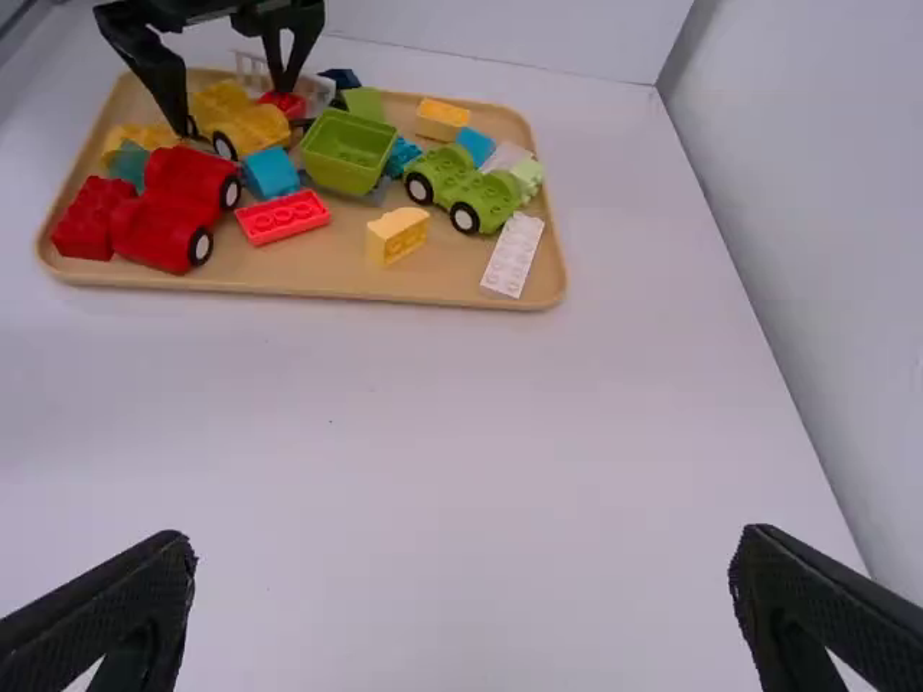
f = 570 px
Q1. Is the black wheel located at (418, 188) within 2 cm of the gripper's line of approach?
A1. No.

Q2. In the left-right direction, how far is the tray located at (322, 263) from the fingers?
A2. 10.8 cm to the left.

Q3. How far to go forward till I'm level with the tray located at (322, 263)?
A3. 34.2 cm.

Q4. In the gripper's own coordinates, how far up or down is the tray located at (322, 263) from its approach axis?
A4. 5.2 cm down.

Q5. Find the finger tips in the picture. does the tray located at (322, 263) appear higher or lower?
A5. Higher.

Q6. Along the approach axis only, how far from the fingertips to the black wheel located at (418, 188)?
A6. 41.6 cm.

